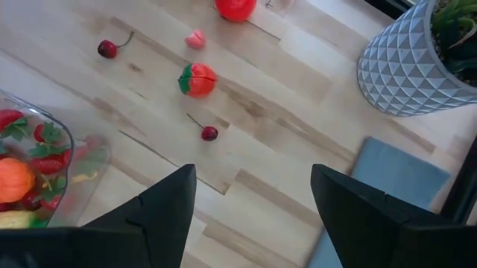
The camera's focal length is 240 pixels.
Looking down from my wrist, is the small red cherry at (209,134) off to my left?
yes

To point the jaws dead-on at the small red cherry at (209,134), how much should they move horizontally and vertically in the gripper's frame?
Aligning the claw with the small red cherry at (209,134) in the gripper's own frame takes 1.8 inches to the left and 2.3 inches down.

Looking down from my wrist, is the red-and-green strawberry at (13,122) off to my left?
yes

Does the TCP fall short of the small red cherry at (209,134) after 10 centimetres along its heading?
yes

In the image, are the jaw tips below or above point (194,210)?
In the image, the jaw tips are above point (194,210).

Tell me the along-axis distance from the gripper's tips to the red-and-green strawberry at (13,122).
Still 7.2 inches.

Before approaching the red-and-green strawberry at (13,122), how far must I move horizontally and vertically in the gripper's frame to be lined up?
Shift 11.2 inches to the left and 1.4 inches down.

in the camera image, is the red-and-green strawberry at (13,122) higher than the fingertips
Yes.

